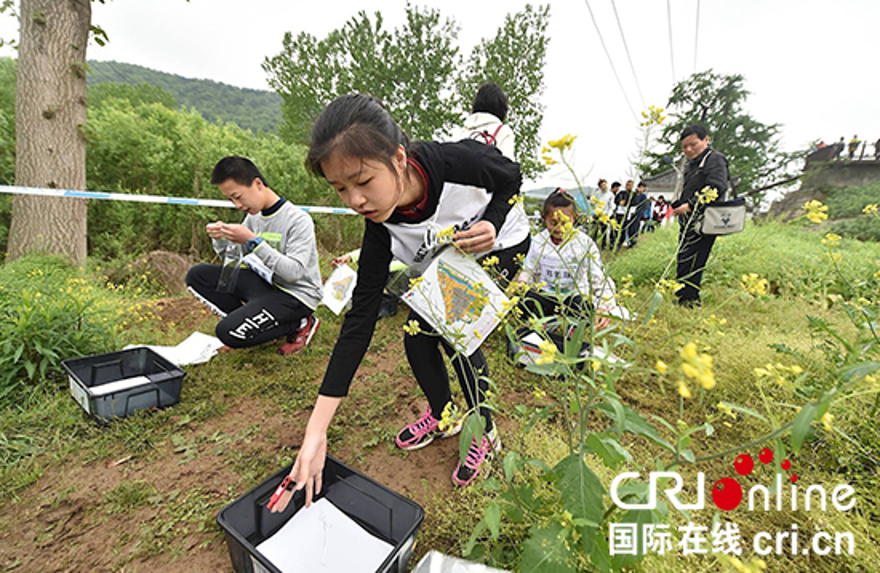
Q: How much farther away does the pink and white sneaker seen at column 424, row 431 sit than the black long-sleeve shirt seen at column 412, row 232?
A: Approx. 25 cm
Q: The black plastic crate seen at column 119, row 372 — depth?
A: Approx. 159 cm
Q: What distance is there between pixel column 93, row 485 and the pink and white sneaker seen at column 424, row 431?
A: Approx. 93 cm
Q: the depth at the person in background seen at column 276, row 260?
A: Approx. 179 cm
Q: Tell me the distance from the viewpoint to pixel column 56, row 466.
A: Approx. 124 cm
